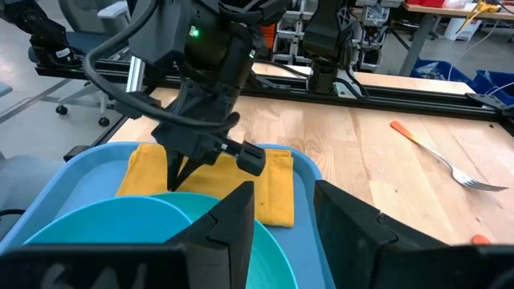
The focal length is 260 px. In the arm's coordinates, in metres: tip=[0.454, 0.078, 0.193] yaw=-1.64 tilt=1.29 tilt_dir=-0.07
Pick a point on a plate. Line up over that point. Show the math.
Plate: at (270, 271)
Where the gripper would land: below the picture
Gap right in the picture: about 0.005 m
Gap up in the picture: about 0.050 m
Picture right, in the arm's axes = (cos(yaw), sin(yaw)) = (cos(-1.64), sin(-1.64)) = (-0.069, -0.998)
Picture up, in the arm's axes = (-sin(yaw), cos(yaw)) = (0.998, -0.069)
Move = gap right * picture right + gap up * picture up = 0.005 * (-0.069, -0.998) + 0.050 * (0.998, -0.069) = (0.050, -0.008) m
Goal = tip + move = (0.454, 0.078) + (0.050, -0.008) = (0.504, 0.070) m
Distance to move = sqrt(0.050^2 + (-0.008)^2) = 0.051 m
Lined up before the move (within 0.02 m)? 0.051 >= 0.02, so no
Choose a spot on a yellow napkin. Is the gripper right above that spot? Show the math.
Yellow napkin: at (214, 180)
Where the gripper would land: below the picture
Gap right in the picture: about -0.068 m
Gap up in the picture: about 0.182 m
Picture right, in the arm's axes = (cos(yaw), sin(yaw)) = (cos(-1.64), sin(-1.64)) = (-0.069, -0.998)
Picture up, in the arm's axes = (-sin(yaw), cos(yaw)) = (0.998, -0.069)
Move = gap right * picture right + gap up * picture up = -0.068 * (-0.069, -0.998) + 0.182 * (0.998, -0.069) = (0.186, 0.055) m
Goal = tip + move = (0.454, 0.078) + (0.186, 0.055) = (0.640, 0.133) m
Distance to move = sqrt(0.186^2 + 0.055^2) = 0.194 m
Lined up (within 0.02 m)? 0.194 >= 0.02, so no
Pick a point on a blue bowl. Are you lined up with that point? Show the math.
Blue bowl: at (124, 220)
Where the gripper would land: below the picture
Gap right in the picture: about -0.127 m
Gap up in the picture: about 0.065 m
Picture right, in the arm's axes = (cos(yaw), sin(yaw)) = (cos(-1.64), sin(-1.64)) = (-0.069, -0.998)
Picture up, in the arm's axes = (-sin(yaw), cos(yaw)) = (0.998, -0.069)
Move = gap right * picture right + gap up * picture up = -0.127 * (-0.069, -0.998) + 0.065 * (0.998, -0.069) = (0.074, 0.122) m
Goal = tip + move = (0.454, 0.078) + (0.074, 0.122) = (0.528, 0.200) m
Distance to move = sqrt(0.074^2 + 0.122^2) = 0.143 m
Lined up (within 0.02 m)? 0.143 >= 0.02, so no
